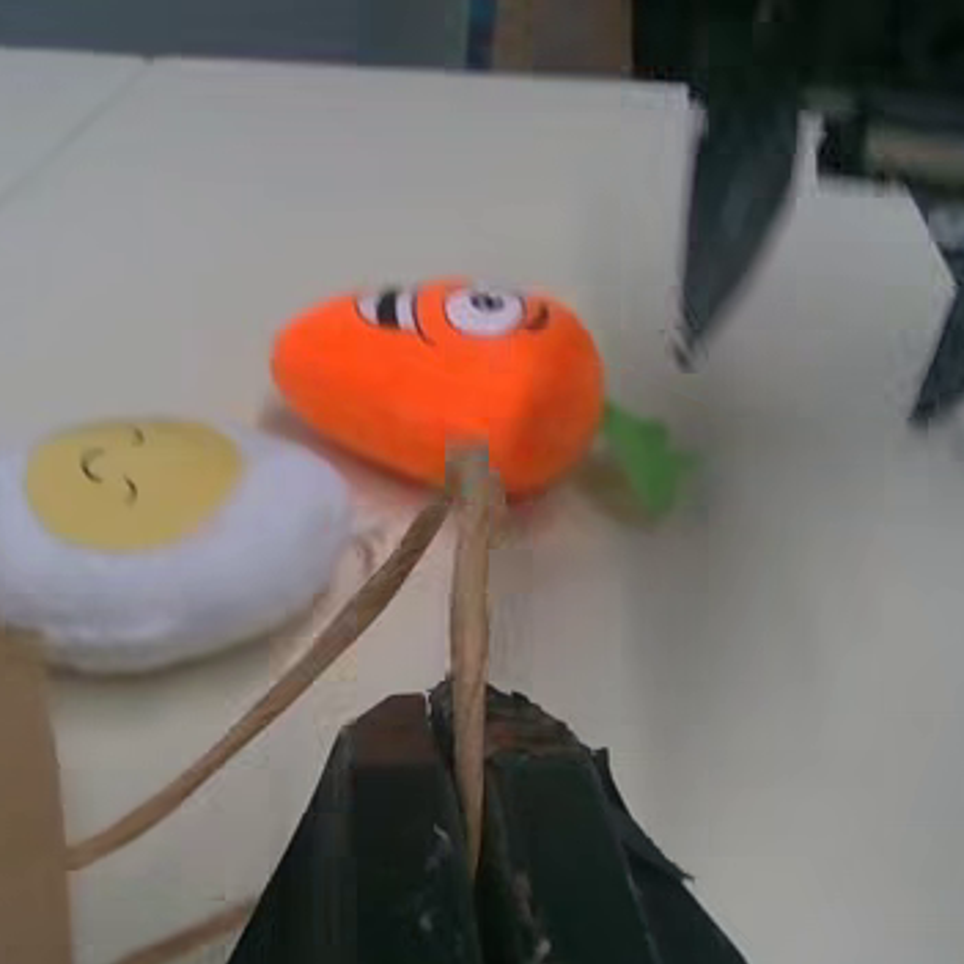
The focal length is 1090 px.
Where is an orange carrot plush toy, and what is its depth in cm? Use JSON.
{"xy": [407, 374], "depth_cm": 27.4}
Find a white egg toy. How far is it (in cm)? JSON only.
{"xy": [146, 542], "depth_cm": 22.9}
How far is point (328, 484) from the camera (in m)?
0.252
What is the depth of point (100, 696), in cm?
24.2
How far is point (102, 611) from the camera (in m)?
0.226
